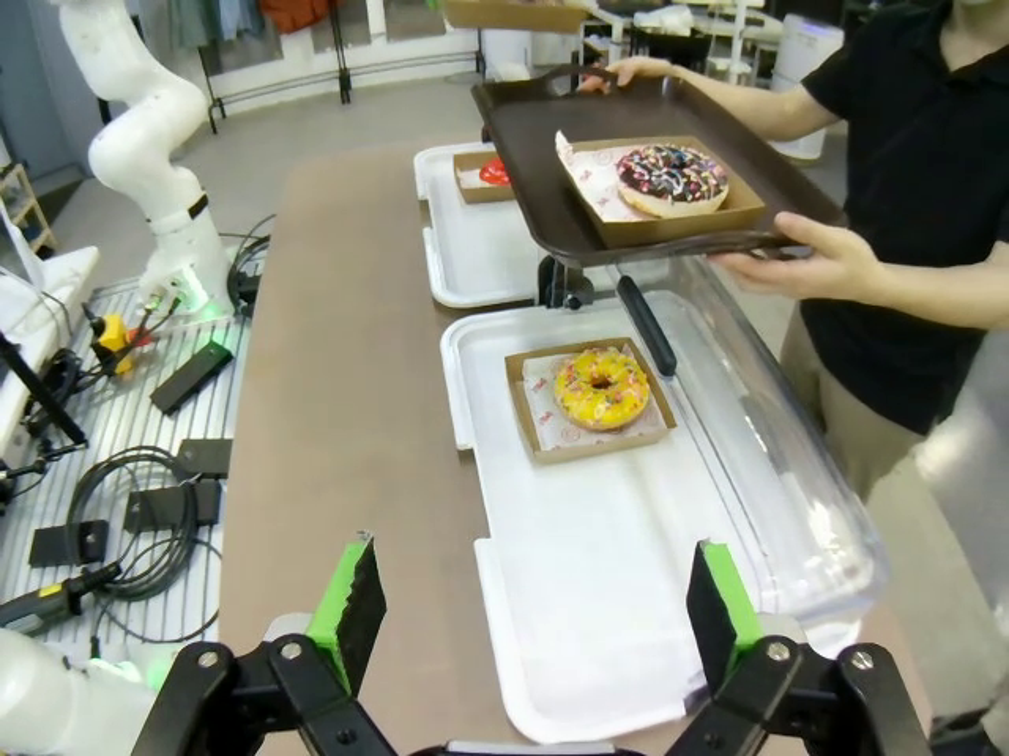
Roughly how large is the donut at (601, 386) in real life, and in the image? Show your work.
True span ≈ 9.3 cm
Edge pixels: (555, 389), (648, 389)
Apparent span = 648 - 555 = 93 px
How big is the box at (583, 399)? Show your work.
True span ≈ 14.9 cm
Edge pixels: (515, 413), (659, 384)
Apparent span = √((659 - 515)² + (413 - 384)²) = 147 px
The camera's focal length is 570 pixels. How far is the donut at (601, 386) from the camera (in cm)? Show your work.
Depth = focal length · true span / apparent span = 570 · 9.3 / 93 = 57.0 cm
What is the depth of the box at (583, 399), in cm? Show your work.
Depth = focal length · true span / apparent span = 570 · 14.9 / 147 = 57.8 cm
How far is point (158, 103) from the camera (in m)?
0.701
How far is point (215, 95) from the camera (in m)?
3.460
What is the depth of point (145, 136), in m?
0.683
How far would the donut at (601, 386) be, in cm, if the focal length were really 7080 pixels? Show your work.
Depth = focal length · true span / apparent span = 7080 · 9.3 / 93 = 708.0 cm
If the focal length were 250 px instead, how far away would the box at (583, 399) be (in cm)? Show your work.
Depth = focal length · true span / apparent span = 250 · 14.9 / 147 = 25.3 cm
